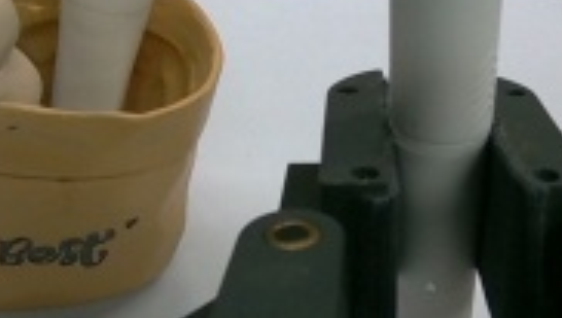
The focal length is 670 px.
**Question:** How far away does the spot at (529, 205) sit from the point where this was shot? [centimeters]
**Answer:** Depth: 7 cm.

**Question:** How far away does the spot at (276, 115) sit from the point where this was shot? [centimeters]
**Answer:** 30 cm.

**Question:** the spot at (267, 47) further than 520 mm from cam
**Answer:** No.

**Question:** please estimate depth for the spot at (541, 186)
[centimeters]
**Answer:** It's about 7 cm away.

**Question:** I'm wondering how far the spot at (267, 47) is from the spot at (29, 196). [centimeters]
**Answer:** Looks like 18 cm.

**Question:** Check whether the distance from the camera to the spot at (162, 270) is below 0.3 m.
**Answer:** Yes.

